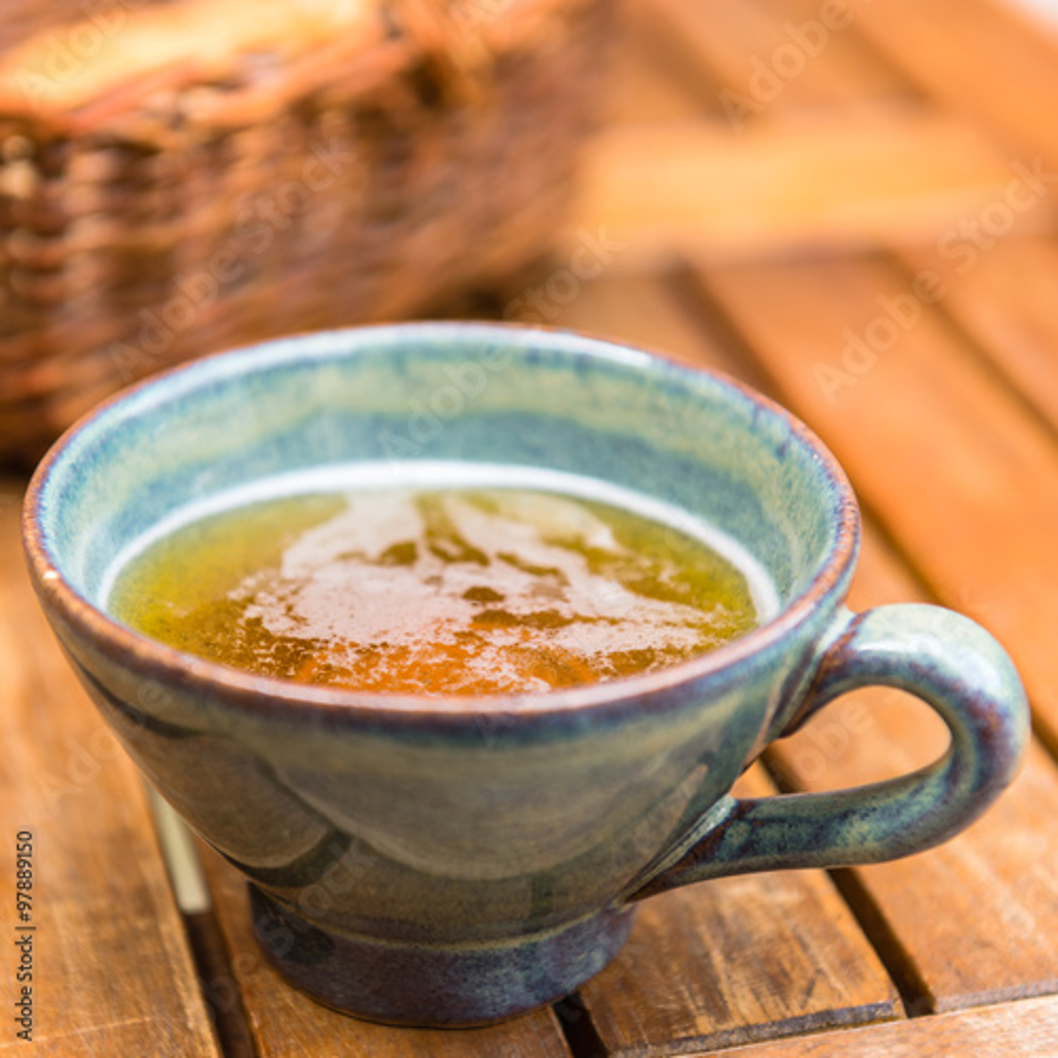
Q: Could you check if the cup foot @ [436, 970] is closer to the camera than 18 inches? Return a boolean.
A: True
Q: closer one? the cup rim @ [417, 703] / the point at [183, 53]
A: cup rim @ [417, 703]
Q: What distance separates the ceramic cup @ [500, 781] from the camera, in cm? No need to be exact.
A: 32
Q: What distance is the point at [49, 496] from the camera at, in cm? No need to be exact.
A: 36
